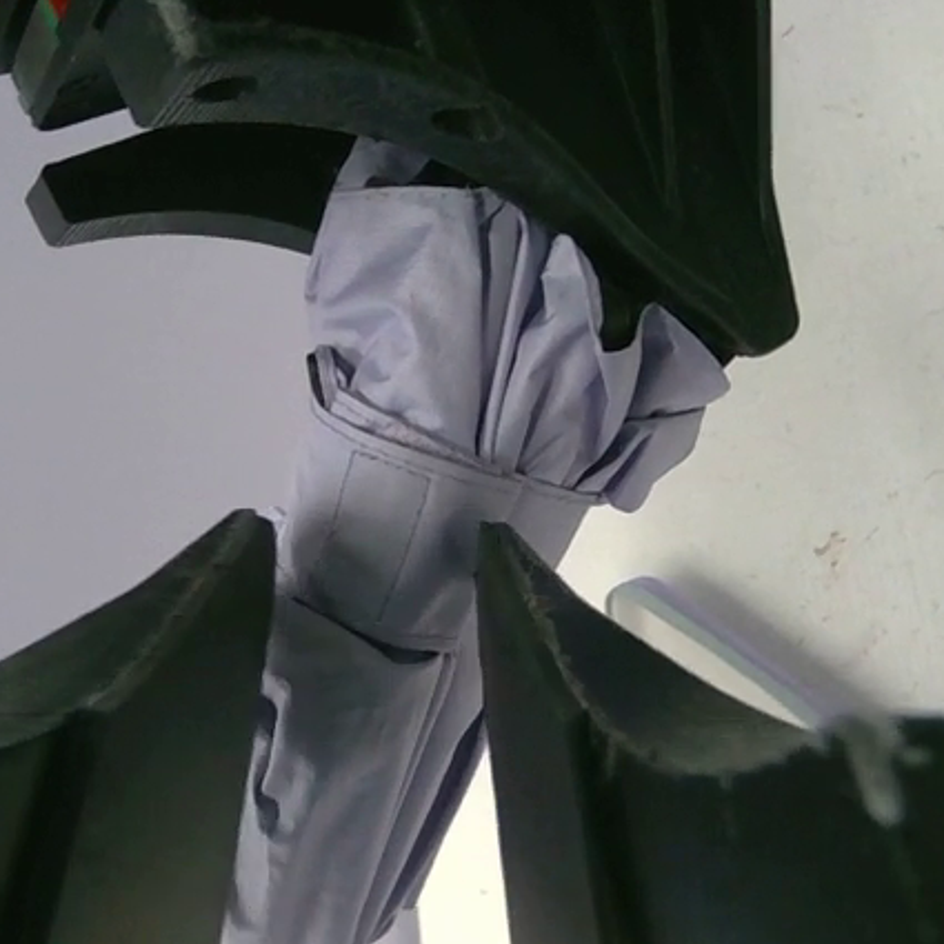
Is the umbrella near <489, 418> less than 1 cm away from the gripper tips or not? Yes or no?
no
